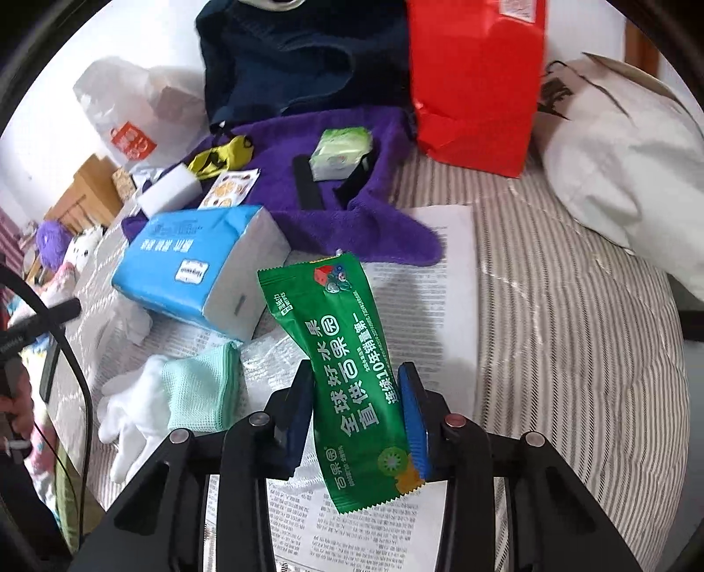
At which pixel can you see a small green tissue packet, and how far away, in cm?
[341,152], 23.1 cm

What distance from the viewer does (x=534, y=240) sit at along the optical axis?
0.185 meters

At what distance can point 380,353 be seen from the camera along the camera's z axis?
11.7 cm

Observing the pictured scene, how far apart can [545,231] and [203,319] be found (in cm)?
26.7

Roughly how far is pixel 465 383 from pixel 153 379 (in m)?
0.207

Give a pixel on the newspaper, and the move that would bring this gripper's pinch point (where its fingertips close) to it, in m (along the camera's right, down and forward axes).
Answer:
(445, 273), offset (0.059, -0.054, 0.050)

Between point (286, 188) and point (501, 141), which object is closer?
point (501, 141)

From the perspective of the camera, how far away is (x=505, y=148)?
0.200 metres

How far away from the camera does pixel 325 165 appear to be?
0.238 m

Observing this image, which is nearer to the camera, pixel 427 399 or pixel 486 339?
pixel 427 399

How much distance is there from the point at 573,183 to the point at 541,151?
0.231 feet

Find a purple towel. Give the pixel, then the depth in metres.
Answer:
(396, 237), 0.181 metres

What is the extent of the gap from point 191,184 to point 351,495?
35.3 centimetres

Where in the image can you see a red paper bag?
(475, 79)

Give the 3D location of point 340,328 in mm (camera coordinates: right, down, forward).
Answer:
(-8, 13, 124)

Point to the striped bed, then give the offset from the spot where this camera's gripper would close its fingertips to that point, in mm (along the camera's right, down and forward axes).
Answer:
[572,330], offset (148, -15, 15)

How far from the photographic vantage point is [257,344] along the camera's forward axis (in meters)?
0.178

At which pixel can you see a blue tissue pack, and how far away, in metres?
(198, 260), 0.150 metres

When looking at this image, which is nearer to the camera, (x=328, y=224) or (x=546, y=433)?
(x=546, y=433)

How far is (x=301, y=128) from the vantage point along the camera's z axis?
307 mm

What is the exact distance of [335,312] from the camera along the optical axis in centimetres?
12.8

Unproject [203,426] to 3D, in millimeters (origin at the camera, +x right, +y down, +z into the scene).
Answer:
(-87, 72, 124)

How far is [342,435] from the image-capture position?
101 millimetres
